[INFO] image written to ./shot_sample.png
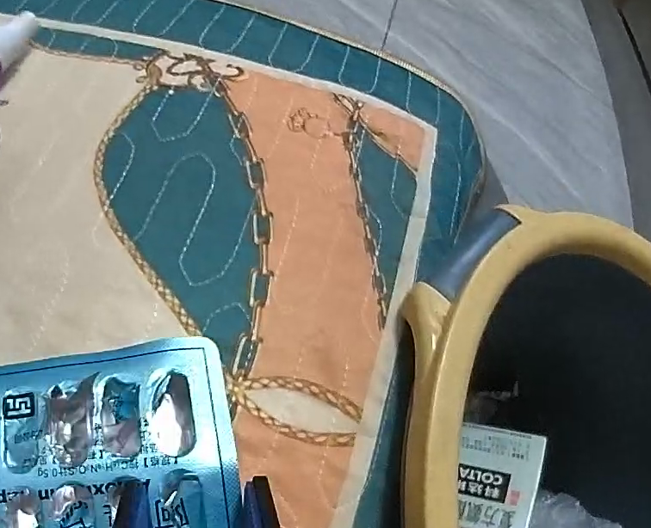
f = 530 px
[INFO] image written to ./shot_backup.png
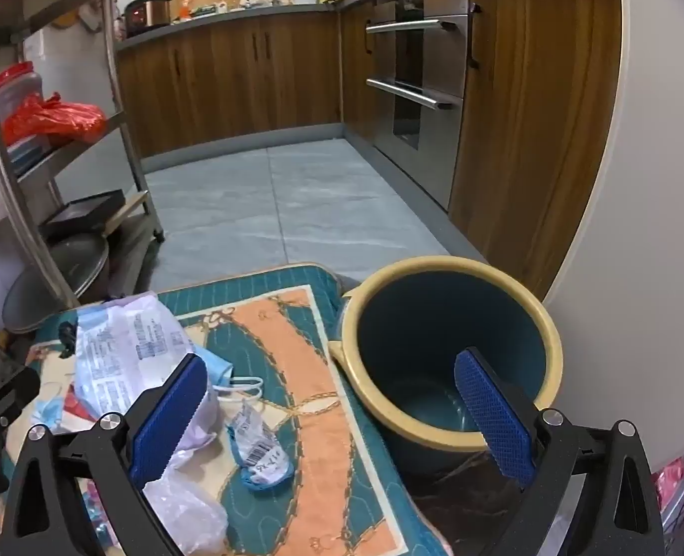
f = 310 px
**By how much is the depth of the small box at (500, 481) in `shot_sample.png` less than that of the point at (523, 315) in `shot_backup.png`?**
5.3 cm

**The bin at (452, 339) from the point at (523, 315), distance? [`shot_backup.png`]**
12.8 cm

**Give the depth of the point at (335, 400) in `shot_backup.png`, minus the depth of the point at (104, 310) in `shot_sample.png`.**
10.2 cm

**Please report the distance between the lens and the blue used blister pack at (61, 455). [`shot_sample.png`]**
10.8 cm

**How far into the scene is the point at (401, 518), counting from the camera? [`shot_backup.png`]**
19.6 cm

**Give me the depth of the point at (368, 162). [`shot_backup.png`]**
133.8 cm

